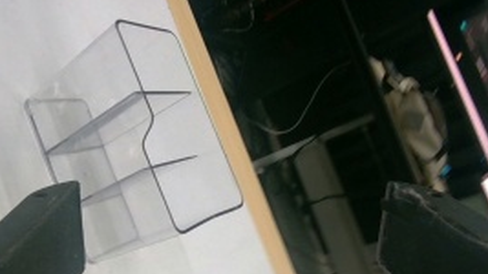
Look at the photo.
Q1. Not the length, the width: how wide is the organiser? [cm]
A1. 11.7 centimeters.

